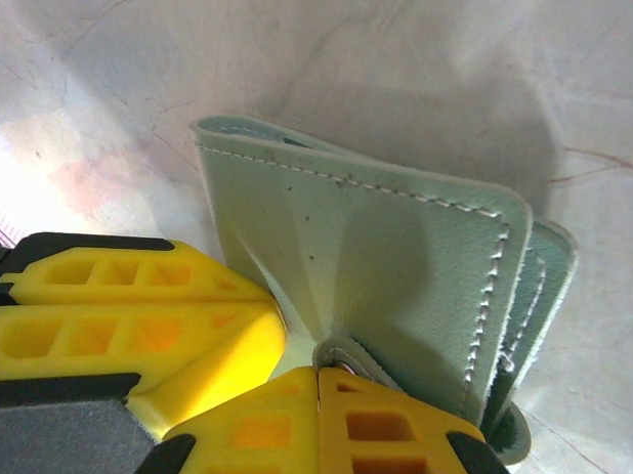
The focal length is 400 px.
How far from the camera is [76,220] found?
0.245m

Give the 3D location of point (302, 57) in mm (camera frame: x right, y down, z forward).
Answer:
(-3, -34, 77)

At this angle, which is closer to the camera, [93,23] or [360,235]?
[360,235]

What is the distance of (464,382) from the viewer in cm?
7.0

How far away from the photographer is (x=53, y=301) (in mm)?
91

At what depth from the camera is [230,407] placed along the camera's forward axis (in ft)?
0.235

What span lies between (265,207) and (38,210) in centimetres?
29.9

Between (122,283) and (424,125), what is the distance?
3.28 inches

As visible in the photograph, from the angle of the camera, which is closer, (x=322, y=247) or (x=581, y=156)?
(x=581, y=156)

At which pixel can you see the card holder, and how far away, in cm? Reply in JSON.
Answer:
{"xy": [399, 248], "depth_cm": 6.6}

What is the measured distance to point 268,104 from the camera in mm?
88

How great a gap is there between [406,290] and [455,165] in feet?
0.074

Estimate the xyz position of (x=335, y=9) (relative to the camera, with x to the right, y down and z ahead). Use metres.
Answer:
(0.003, -0.038, 0.067)

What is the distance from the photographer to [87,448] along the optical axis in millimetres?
77

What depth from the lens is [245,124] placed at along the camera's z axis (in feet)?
0.304

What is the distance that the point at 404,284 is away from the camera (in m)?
0.069

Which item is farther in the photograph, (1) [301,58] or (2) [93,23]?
(2) [93,23]

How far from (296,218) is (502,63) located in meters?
0.043
